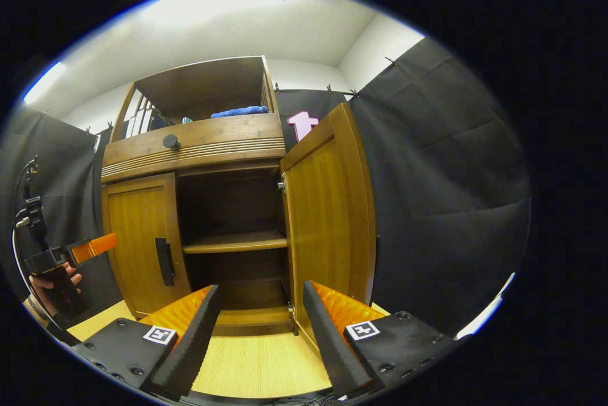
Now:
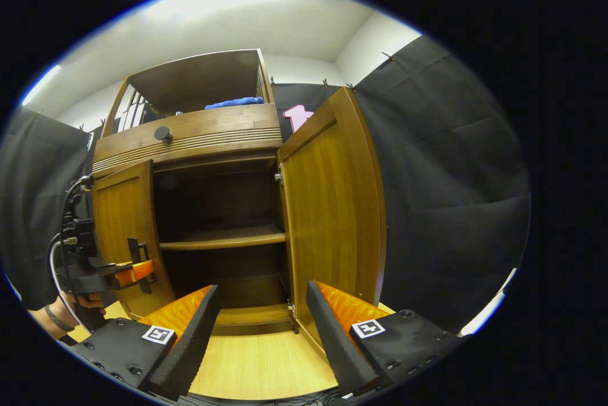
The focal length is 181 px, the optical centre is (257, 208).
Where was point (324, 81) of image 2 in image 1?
[328, 87]
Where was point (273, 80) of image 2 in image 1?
[278, 86]
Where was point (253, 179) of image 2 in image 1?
[257, 186]
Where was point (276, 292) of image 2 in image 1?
[278, 295]
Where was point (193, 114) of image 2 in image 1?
[200, 123]
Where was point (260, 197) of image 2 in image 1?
[264, 202]
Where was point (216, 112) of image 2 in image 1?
[222, 121]
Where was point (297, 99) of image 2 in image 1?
[301, 106]
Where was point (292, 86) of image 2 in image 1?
[297, 93]
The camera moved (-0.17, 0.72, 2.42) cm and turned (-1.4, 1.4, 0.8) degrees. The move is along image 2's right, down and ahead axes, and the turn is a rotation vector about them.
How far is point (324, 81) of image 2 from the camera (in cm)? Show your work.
Same point in image 1: (328, 87)
Lens distortion: too large to triangulate
Estimated depth ≈ 104.8 cm
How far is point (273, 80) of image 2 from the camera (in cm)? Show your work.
Same point in image 1: (278, 86)
Lens distortion: too large to triangulate
Estimated depth ≈ 107.0 cm
